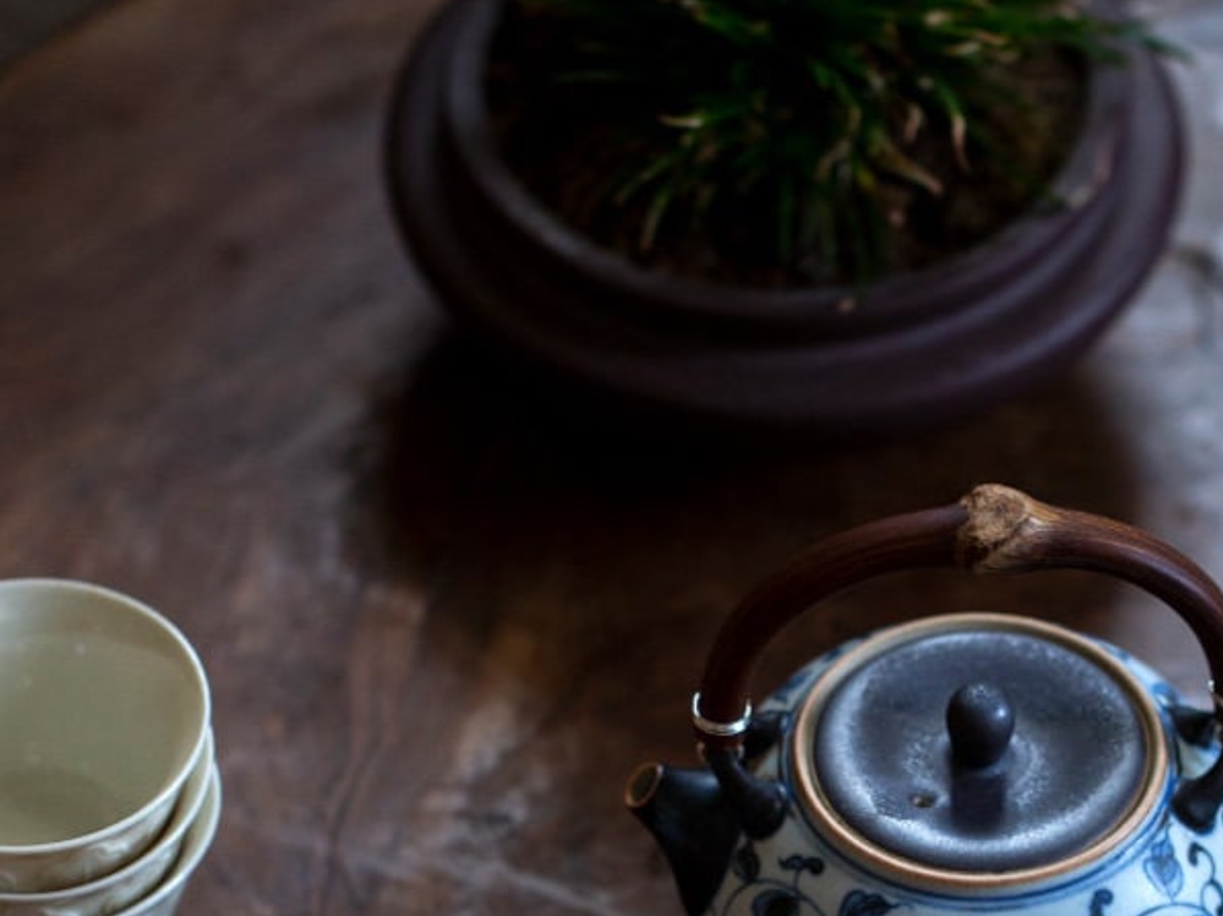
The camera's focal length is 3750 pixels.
the dark ceramic planter long side:
0.189 m
proximity winner the dark ceramic planter vs the teapot lid at pixel column 976, row 753:
the teapot lid
the teapot lid at pixel column 976, row 753 physical width:
0.084 m
